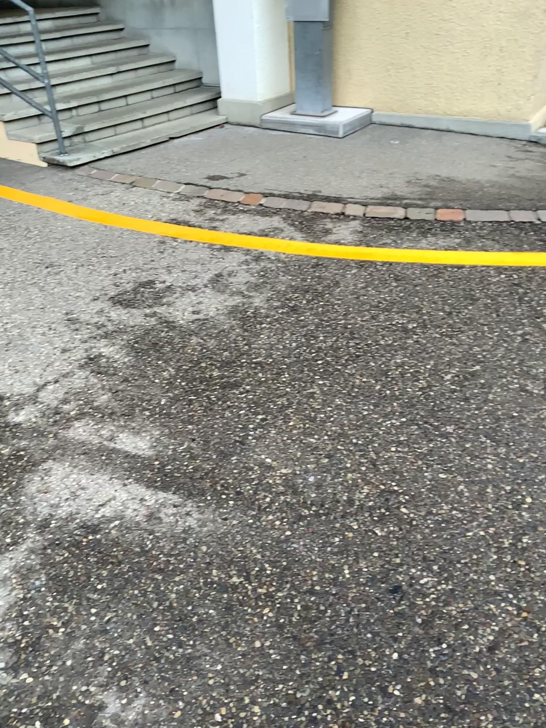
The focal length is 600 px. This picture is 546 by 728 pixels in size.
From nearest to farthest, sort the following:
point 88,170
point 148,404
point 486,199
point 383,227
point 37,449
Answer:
1. point 37,449
2. point 148,404
3. point 383,227
4. point 486,199
5. point 88,170

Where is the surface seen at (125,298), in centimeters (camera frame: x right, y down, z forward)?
(-72, -28, 297)

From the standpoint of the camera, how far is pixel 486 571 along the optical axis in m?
1.64

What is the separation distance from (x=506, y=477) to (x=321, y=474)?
0.59 m

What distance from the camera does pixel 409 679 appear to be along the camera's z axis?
4.63 ft

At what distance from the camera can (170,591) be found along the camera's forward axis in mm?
1625

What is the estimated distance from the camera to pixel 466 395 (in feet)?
7.48

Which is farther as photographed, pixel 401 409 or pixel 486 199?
pixel 486 199

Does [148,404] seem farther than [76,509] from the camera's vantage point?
Yes

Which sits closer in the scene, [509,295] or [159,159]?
[509,295]

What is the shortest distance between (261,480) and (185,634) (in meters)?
0.55

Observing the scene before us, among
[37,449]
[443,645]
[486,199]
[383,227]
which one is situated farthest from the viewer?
[486,199]

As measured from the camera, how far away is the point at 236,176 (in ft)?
14.5

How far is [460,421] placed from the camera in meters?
2.16

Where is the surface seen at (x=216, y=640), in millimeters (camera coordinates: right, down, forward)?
(-140, 712, 1513)

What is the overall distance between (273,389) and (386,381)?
45cm

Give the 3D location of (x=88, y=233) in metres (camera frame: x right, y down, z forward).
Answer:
(-1.12, -0.75, 3.67)

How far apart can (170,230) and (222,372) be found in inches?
59.7

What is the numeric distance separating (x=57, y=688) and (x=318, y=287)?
211cm

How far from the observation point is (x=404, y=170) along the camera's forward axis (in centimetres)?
445

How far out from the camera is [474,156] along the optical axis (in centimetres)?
478

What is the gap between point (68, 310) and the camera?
9.48 ft

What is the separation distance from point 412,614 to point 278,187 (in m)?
3.23
